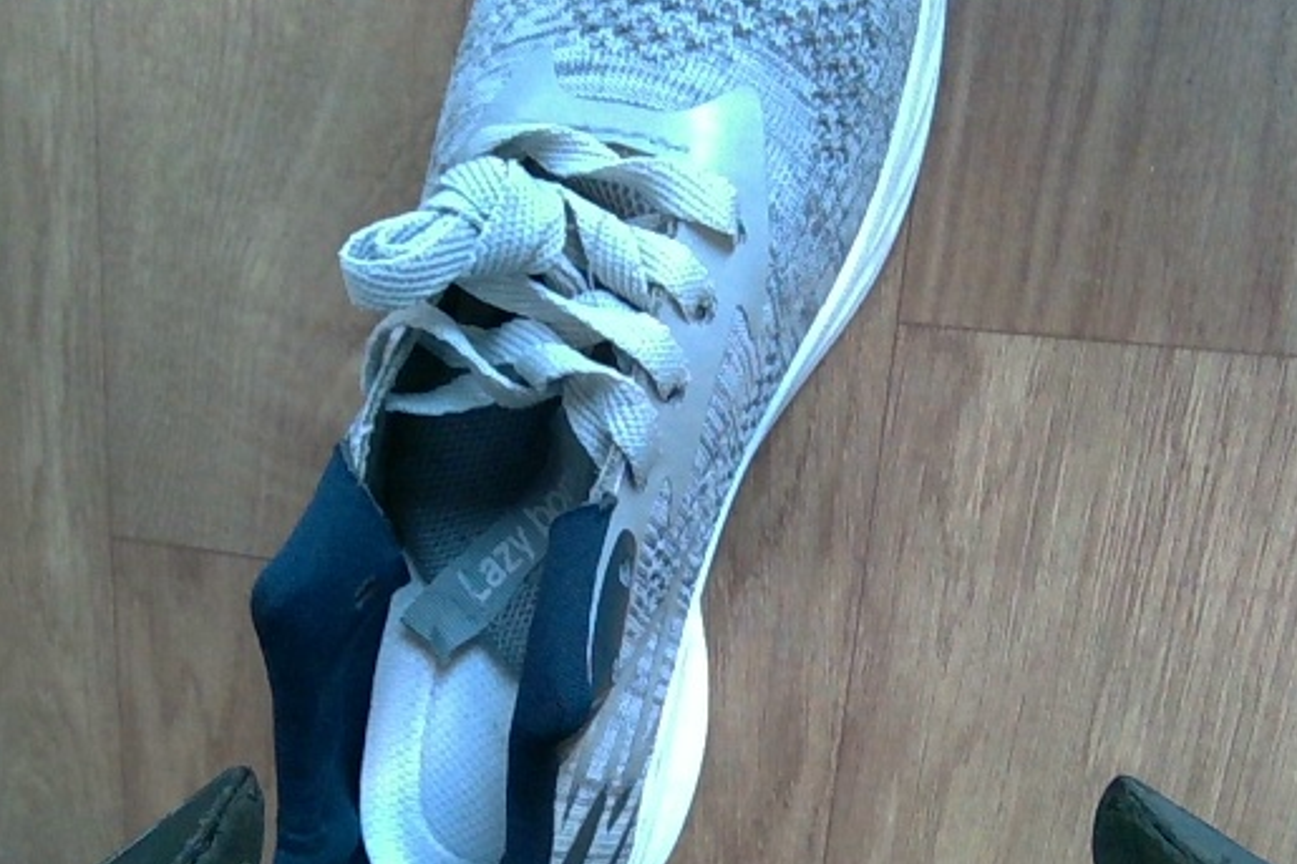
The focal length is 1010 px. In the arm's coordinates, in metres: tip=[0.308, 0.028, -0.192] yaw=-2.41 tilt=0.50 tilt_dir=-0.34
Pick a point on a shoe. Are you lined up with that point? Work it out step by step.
Shoe: pixel (656, 225)
Where the gripper would land: (782, 621)
Gap right in the image ≈ -0.015 m
Gap up in the image ≈ 0.071 m
Image right, in the arm's axes = (cos(yaw), sin(yaw)) = (cos(-2.41), sin(-2.41)) = (-0.744, -0.668)
Image up, in the arm's axes = (-sin(yaw), cos(yaw)) = (0.668, -0.744)
Move = gap right · image right + gap up · image up = -0.015 · (-0.744, -0.668) + 0.071 · (0.668, -0.744) = (0.059, -0.043) m
Target = tip + move = (0.308, 0.028) + (0.059, -0.043) = (0.367, -0.015) m
Distance to move = √(0.059² + (-0.043)²) = 0.073 m
Lined up (within 0.02 m)? 0.073 ≥ 0.02, so no
